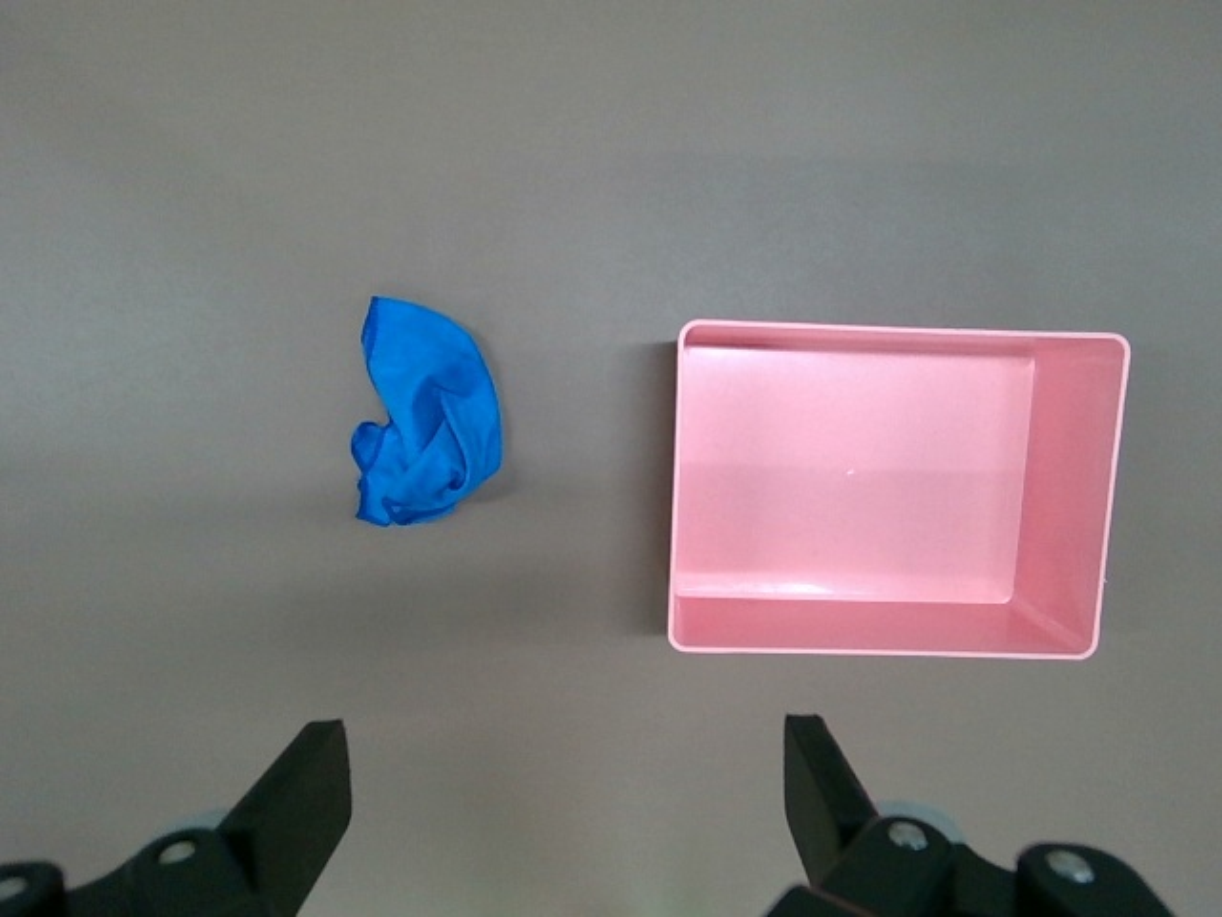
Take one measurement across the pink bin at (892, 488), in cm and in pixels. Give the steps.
Physical size ≈ 33.2 cm
Edge pixels: (675, 484), (1112, 499)
Size in the image = √((1112 - 675)² + (499 - 484)²) = 437 px
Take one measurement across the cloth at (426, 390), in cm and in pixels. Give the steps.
Physical size ≈ 17.6 cm
Edge pixels: (426, 308), (426, 520)
Size in the image = 520 - 308 = 212 px
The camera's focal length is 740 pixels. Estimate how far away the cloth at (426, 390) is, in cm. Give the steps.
Distance = focal length × physical size / size in the image = 740 × 17.6 / 212 = 61.4 cm
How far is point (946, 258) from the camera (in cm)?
61.2
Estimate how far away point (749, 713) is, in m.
0.664
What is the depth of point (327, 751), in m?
0.139
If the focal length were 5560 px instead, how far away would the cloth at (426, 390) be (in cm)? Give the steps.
Distance = focal length × physical size / size in the image = 5560 × 17.6 / 212 = 461.6 cm
